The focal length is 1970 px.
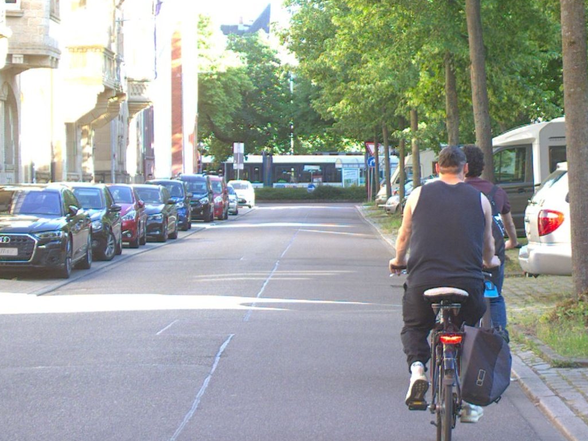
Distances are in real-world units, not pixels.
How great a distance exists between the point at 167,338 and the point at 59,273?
43.2 feet

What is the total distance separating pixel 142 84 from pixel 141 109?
36.5ft

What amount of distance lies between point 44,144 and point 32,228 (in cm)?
2219

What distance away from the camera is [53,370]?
49.9 feet

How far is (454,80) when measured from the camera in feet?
151

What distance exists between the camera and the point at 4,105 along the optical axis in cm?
4525

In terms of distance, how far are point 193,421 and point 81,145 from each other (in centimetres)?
4540

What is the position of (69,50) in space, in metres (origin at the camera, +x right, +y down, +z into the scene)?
(-5.33, -4.02, 46.78)

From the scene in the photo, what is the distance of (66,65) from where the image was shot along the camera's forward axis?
56681 millimetres

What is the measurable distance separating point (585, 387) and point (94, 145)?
47234mm

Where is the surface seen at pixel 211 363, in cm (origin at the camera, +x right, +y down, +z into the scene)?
(-65, 113, 1562)

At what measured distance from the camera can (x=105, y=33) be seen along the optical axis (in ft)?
189

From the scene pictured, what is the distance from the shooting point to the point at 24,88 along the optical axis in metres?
47.5

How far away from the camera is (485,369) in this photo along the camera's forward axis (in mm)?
9935

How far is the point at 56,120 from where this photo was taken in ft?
184

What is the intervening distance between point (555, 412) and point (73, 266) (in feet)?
62.6

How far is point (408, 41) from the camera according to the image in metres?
42.6

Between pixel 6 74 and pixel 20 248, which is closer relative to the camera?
pixel 20 248

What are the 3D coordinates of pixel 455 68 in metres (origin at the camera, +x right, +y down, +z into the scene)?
(3.79, -3.55, 46.01)
